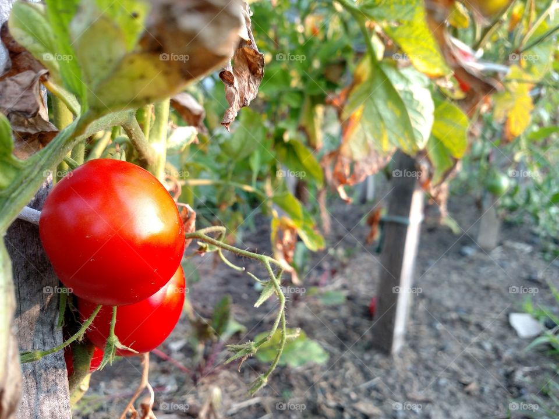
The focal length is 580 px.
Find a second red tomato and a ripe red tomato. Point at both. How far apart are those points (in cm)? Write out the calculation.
Second red tomato: pixel (139, 318), depth ≈ 29.9 cm
Ripe red tomato: pixel (112, 232), depth ≈ 25.5 cm
Offset across the image ≈ 4.6 cm
Depth offset = 29.9 - 25.5 = 4.4 cm
Straight-line distance = √(offset across the image² + depth offset²) = √(4.6² + 4.4²) = 6.4 cm
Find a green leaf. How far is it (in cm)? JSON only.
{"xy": [378, 113], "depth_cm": 51.9}
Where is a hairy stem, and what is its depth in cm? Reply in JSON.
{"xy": [62, 345], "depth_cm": 26.8}
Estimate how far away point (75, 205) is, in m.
0.252
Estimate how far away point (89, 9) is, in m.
0.193
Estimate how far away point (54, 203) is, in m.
0.255
